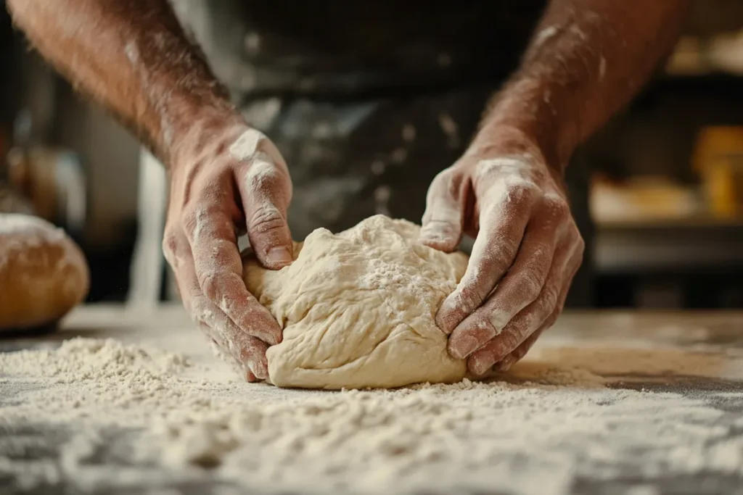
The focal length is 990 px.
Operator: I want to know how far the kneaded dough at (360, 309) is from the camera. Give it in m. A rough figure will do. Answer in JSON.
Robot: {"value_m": 0.75}
